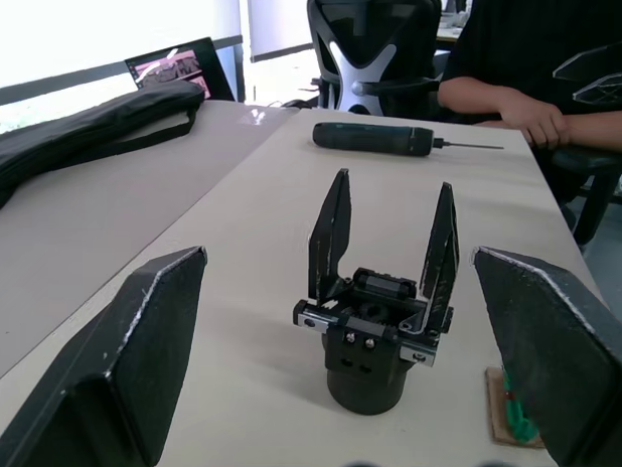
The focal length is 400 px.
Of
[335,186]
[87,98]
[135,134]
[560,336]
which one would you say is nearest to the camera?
[560,336]

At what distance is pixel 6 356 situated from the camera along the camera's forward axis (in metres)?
0.27

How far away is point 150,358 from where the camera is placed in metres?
0.07

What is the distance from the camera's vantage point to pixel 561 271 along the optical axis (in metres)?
0.07

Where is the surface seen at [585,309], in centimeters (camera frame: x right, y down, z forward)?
(4.6, 1.3, 6.6)

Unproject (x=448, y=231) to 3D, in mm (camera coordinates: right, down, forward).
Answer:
(59, -1, 171)

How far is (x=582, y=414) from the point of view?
0.06 metres

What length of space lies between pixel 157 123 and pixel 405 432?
60.2cm

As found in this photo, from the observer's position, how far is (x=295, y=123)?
71.8 centimetres

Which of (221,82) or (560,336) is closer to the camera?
(560,336)

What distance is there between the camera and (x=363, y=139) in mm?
558

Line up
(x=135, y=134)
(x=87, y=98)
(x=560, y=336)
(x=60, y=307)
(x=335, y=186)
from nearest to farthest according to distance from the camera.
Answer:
(x=560, y=336) → (x=335, y=186) → (x=60, y=307) → (x=135, y=134) → (x=87, y=98)

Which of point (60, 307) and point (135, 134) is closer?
point (60, 307)

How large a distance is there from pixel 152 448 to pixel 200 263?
43 mm

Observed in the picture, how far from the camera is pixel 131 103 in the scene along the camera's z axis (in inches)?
24.25

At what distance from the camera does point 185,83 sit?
2.460ft

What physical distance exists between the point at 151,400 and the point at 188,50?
3.674 feet

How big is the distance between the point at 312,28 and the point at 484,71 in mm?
752

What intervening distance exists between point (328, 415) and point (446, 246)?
0.424 ft

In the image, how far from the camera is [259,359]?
0.27 m

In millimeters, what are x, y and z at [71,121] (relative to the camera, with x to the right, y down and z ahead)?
(-347, -163, 567)

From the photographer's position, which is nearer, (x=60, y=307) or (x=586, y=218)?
(x=60, y=307)

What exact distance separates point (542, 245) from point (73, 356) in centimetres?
41.2
